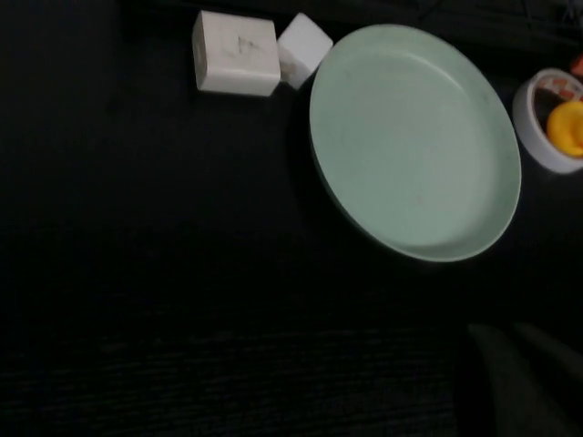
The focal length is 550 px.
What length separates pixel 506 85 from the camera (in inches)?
20.13

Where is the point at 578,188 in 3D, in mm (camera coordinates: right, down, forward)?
(264, -35, 503)

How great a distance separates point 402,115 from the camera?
0.450 metres

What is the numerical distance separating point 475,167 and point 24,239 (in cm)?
34.5

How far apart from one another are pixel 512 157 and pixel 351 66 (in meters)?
0.155

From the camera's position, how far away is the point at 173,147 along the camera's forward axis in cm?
36.8

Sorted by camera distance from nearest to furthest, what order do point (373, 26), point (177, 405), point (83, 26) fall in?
point (177, 405), point (83, 26), point (373, 26)

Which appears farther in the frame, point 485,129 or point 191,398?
point 485,129

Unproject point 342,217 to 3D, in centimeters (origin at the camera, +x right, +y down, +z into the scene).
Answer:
(4.0, -0.6, 40.0)

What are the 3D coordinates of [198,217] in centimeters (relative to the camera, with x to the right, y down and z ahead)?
(-5.9, -0.6, 35.8)

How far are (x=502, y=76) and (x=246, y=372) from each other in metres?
0.363

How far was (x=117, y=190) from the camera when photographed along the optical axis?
13.53 inches

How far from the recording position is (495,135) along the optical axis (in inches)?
18.58

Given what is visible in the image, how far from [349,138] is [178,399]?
0.740 ft

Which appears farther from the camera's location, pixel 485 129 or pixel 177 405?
pixel 485 129

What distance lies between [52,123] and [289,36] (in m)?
0.177

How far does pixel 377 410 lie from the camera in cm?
36.4

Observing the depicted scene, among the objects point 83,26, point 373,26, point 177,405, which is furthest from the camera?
point 373,26

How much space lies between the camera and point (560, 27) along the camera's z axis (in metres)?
0.545

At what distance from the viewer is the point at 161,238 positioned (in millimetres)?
345

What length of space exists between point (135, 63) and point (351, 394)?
266 mm

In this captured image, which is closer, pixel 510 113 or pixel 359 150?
pixel 359 150

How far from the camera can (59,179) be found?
0.333 meters
